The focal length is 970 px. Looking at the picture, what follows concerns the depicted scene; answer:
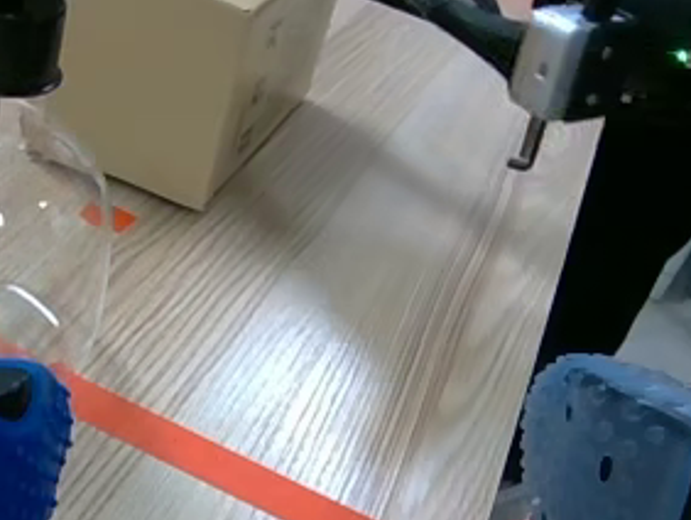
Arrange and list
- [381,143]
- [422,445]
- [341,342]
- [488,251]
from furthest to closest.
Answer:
[381,143] > [488,251] > [341,342] > [422,445]

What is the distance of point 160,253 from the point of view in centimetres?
43.8

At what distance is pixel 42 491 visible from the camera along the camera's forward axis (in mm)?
117

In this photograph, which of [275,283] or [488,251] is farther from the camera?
[488,251]

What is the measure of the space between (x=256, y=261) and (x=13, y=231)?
0.555 feet

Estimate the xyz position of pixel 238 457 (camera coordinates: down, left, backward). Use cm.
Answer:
(7.3, 3.9, -35.0)

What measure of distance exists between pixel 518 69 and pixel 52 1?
0.696ft

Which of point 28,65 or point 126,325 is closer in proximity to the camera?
point 28,65

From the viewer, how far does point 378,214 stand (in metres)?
0.525

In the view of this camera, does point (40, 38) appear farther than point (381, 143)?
No

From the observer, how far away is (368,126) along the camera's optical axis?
609 millimetres

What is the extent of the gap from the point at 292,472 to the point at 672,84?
0.238 m

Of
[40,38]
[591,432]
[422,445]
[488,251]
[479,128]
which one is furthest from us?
[479,128]

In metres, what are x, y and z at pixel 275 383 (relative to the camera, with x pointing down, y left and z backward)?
(0.051, 0.029, -0.389)

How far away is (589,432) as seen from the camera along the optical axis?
0.396ft

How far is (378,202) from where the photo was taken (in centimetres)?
53.5

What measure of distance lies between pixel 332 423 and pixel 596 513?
0.873ft

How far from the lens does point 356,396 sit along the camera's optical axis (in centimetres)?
39.8

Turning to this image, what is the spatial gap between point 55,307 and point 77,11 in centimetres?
17.3

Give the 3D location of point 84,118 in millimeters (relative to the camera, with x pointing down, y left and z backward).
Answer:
(-67, 125, -460)

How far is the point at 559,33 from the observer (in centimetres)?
40.6

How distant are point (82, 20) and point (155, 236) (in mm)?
102

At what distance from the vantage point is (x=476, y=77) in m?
0.722
